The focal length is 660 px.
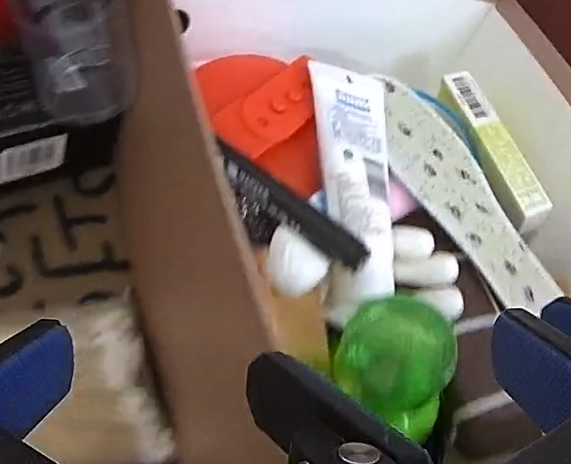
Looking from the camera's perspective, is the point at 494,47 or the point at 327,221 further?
the point at 494,47

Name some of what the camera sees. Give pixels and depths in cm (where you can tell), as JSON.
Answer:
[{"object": "cardboard box", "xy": [170, 185], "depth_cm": 25.8}, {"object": "clear ribbed plastic cup", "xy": [77, 26]}]

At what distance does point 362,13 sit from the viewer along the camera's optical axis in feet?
1.36

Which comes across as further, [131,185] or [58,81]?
[131,185]

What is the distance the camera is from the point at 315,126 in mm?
335

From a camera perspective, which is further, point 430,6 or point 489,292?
point 430,6

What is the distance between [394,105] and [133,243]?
0.18 metres

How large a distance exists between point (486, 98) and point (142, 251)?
27.7 cm

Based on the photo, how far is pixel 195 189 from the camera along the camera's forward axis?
9.13 inches

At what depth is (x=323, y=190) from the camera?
0.32 m

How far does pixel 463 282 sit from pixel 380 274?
0.180 feet

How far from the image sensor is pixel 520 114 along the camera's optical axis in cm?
42.3

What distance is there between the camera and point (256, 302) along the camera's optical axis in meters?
0.19

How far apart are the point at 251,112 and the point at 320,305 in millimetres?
111

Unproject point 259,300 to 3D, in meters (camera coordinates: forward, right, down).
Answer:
(0.189, -0.007, 0.020)

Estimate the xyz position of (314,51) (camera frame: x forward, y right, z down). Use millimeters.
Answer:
(430, 20, -120)

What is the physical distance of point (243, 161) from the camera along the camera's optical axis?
0.30m

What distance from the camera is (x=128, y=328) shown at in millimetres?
270
